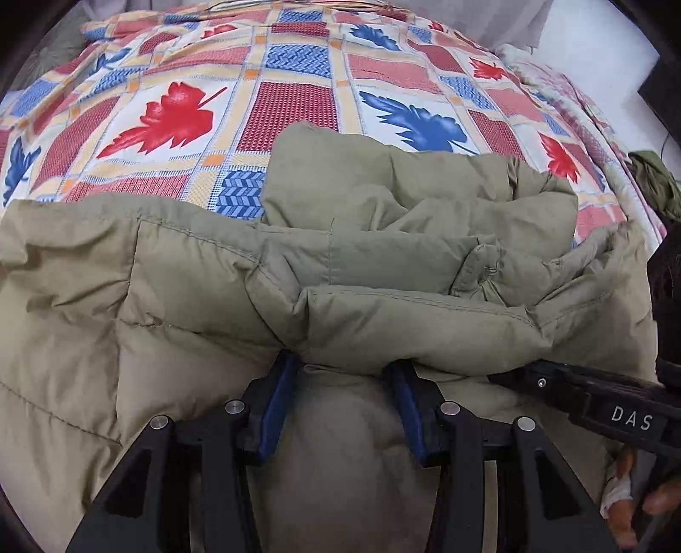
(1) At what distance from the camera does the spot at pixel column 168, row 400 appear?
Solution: About 86 mm
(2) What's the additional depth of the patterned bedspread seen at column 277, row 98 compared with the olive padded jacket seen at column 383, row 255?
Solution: About 129 mm
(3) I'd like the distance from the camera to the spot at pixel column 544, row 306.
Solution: About 108 mm
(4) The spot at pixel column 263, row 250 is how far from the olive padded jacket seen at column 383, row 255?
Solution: About 49 mm
